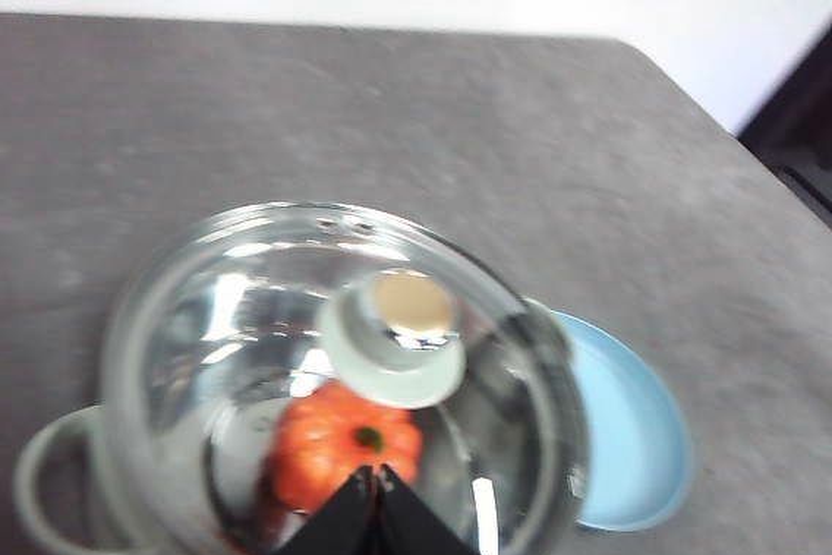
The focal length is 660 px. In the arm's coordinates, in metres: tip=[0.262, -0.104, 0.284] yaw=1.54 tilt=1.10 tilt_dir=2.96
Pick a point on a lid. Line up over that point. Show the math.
Lid: at (283, 299)
Where the gripper would land: below the image
Gap right in the image ~ -0.007 m
Gap up in the image ~ 0.225 m
Image right, in the arm's axes = (cos(yaw), sin(yaw)) = (cos(1.54), sin(1.54)) = (0.031, 1.000)
Image up, in the arm's axes = (-sin(yaw), cos(yaw)) = (-1.000, 0.031)
Move = gap right * image right + gap up * image up = -0.007 * (0.031, 1.000) + 0.225 * (-1.000, 0.031) = (-0.225, 0.000) m
Target = tip + move = (0.262, -0.104) + (-0.225, 0.000) = (0.037, -0.104) m
Length of the move = sqrt((-0.225)**2 + 0.000**2) = 0.225 m
Already lined up (within 0.02 m)? 0.225 >= 0.02, so no
